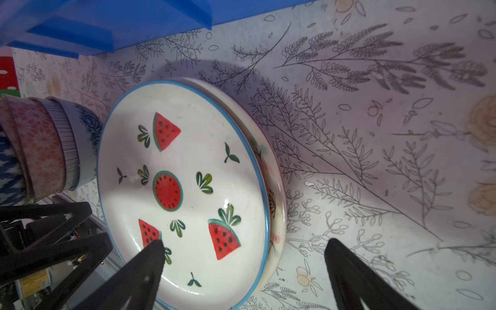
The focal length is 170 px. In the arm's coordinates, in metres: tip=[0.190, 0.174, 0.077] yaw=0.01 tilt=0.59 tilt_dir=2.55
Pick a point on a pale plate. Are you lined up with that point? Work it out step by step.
Pale plate: at (248, 126)
Going straight down, the gripper lands at: (264, 223)
Offset right in the image ≈ -0.014 m
Offset up in the image ≈ 0.061 m
Image right, in the arm's axes = (cos(yaw), sin(yaw)) = (cos(0.01), sin(0.01)) = (1.000, 0.010)
Image up, in the arm's axes = (-sin(yaw), cos(yaw)) = (-0.010, 1.000)
Move = offset right × image right + offset up × image up = -0.014 × (1.000, 0.010) + 0.061 × (-0.010, 1.000) = (-0.015, 0.061) m
New position = tip + move = (0.190, 0.174) + (-0.015, 0.061) = (0.175, 0.235) m
Length of the move = √((-0.015)² + 0.061²) = 0.063 m
Lined up (within 0.02 m)? 0.063 ≥ 0.02, so no
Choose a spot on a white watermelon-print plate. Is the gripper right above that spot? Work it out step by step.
White watermelon-print plate: at (181, 186)
Going straight down, the gripper lands at: (264, 223)
Offset right in the image ≈ -0.092 m
Offset up in the image ≈ 0.006 m
Image right, in the arm's axes = (cos(yaw), sin(yaw)) = (cos(0.01), sin(0.01)) = (1.000, 0.010)
Image up, in the arm's axes = (-sin(yaw), cos(yaw)) = (-0.010, 1.000)
Move = offset right × image right + offset up × image up = -0.092 × (1.000, 0.010) + 0.006 × (-0.010, 1.000) = (-0.092, 0.005) m
New position = tip + move = (0.190, 0.174) + (-0.092, 0.005) = (0.098, 0.179) m
Length of the move = √((-0.092)² + 0.005²) = 0.092 m
Lined up (within 0.02 m)? 0.092 ≥ 0.02, so no
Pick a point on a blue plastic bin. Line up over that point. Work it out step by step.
Blue plastic bin: at (69, 28)
Going straight down, the gripper lands at: (264, 223)
Offset right in the image ≈ -0.177 m
Offset up in the image ≈ 0.142 m
Image right, in the arm's axes = (cos(yaw), sin(yaw)) = (cos(0.01), sin(0.01)) = (1.000, 0.010)
Image up, in the arm's axes = (-sin(yaw), cos(yaw)) = (-0.010, 1.000)
Move = offset right × image right + offset up × image up = -0.177 × (1.000, 0.010) + 0.142 × (-0.010, 1.000) = (-0.178, 0.140) m
New position = tip + move = (0.190, 0.174) + (-0.178, 0.140) = (0.012, 0.314) m
Length of the move = √((-0.178)² + 0.140²) = 0.226 m
Lined up already (within 0.02 m)? 0.226 ≥ 0.02, so no
